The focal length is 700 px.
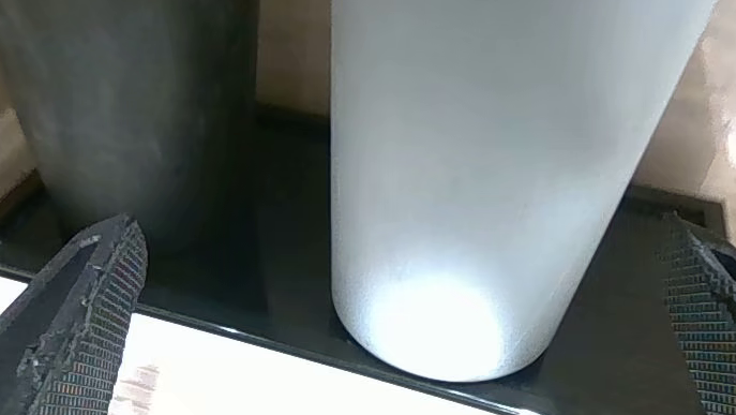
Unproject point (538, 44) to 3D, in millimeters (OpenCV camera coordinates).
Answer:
(25, -24, 107)

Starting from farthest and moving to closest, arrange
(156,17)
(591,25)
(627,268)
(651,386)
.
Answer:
(627,268), (651,386), (156,17), (591,25)

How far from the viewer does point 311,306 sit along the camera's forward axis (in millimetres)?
185

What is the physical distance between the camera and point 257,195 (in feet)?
0.721

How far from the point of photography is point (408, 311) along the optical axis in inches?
6.04

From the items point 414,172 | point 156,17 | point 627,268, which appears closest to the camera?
point 414,172

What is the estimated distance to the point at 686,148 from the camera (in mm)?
243

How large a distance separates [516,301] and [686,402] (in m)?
0.060

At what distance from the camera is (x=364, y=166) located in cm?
13.8

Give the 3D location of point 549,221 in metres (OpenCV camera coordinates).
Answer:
(0.034, 0.003, 0.134)

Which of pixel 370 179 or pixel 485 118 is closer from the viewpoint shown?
pixel 485 118

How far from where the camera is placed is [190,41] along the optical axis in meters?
0.163

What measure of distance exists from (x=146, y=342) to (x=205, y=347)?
1.5 cm

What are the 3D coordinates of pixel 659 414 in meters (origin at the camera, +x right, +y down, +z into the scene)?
(0.071, 0.051, 0.167)

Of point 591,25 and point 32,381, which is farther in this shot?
point 591,25

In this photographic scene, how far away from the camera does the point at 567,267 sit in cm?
14.9

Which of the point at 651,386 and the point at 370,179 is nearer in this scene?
the point at 370,179

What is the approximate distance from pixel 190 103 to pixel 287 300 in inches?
2.24

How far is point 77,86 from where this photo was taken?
0.162 meters

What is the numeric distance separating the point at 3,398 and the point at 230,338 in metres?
0.096

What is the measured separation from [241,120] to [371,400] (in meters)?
0.084

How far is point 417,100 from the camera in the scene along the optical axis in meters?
0.120

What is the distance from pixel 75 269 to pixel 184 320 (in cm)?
7.6
